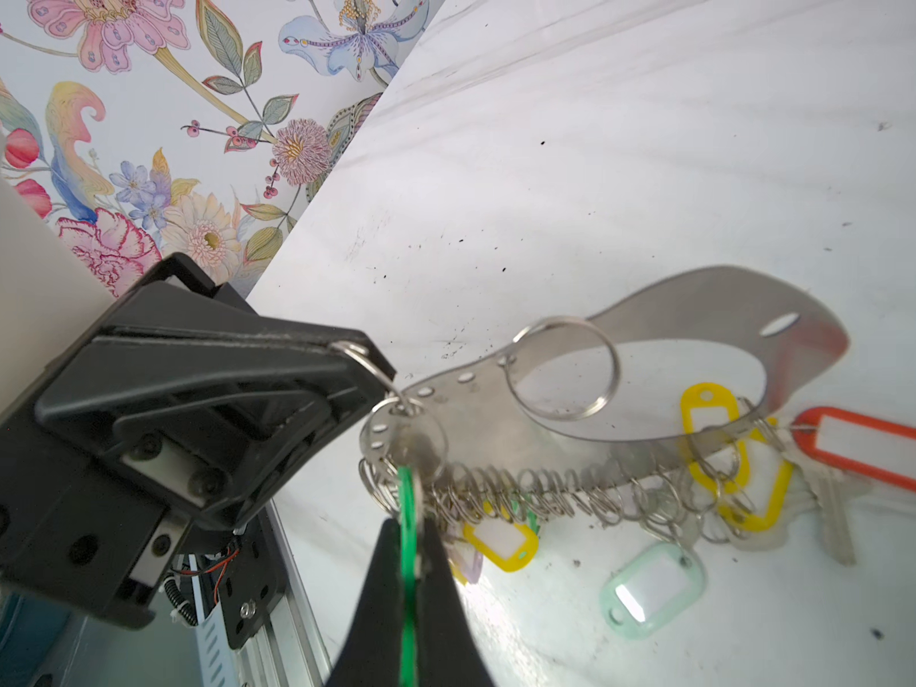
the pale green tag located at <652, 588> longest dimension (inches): 2.0
